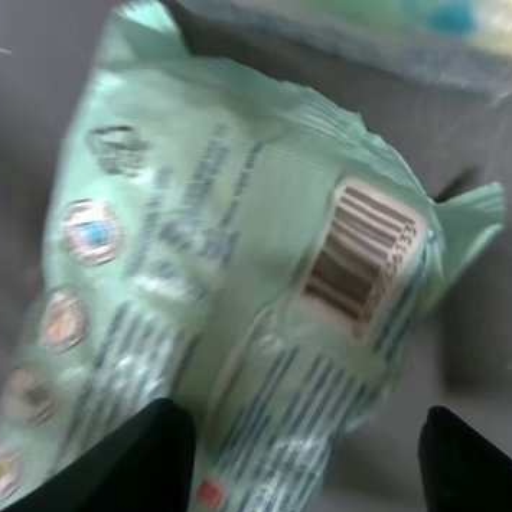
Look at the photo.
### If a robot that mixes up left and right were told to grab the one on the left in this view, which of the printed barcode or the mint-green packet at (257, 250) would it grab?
the printed barcode

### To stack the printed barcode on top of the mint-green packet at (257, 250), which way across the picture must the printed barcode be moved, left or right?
left

